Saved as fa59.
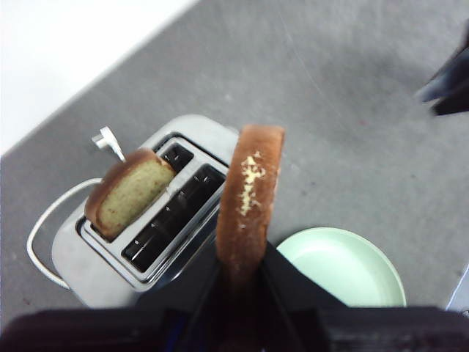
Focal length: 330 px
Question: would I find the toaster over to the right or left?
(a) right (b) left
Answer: (b) left

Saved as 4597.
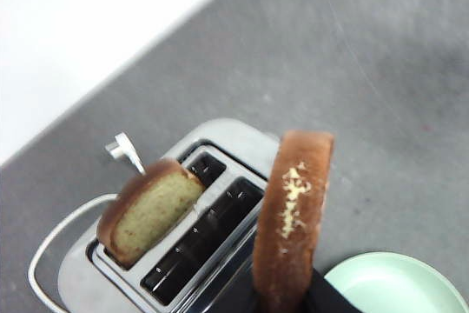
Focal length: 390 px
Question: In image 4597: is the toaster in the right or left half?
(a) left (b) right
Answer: (a) left

